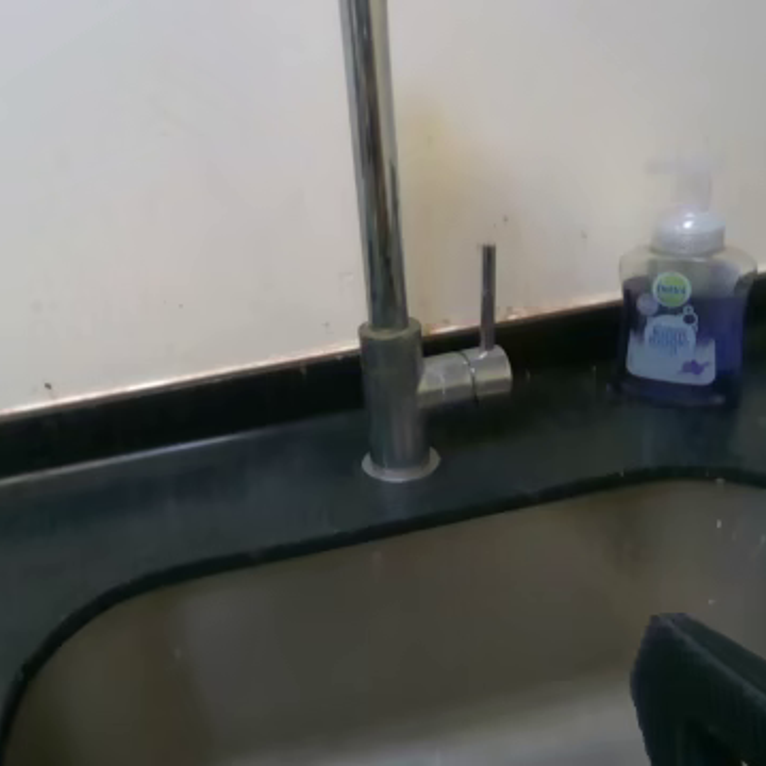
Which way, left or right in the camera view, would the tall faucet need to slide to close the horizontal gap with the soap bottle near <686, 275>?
right
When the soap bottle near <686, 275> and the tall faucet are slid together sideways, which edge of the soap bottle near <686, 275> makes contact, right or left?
left
